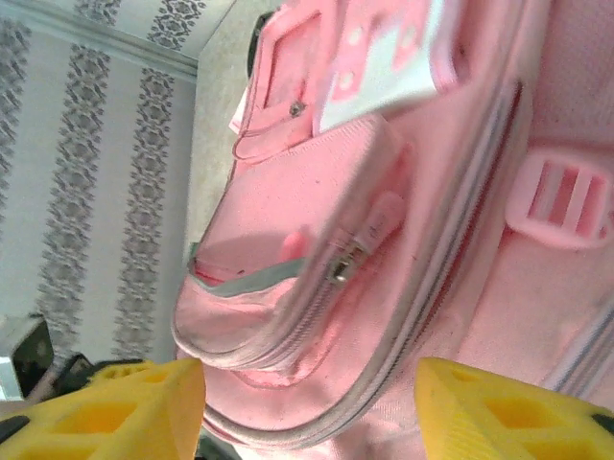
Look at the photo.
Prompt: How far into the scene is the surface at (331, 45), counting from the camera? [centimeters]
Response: Approx. 29.3 centimeters

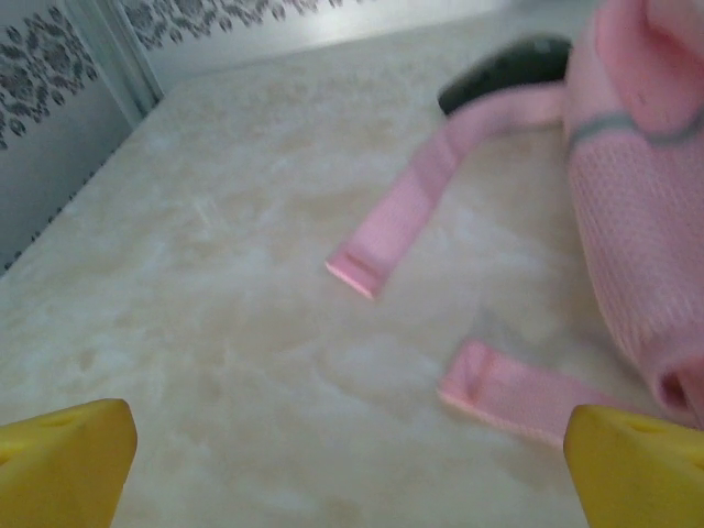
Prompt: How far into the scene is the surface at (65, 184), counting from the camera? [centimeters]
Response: Approx. 40.3 centimeters

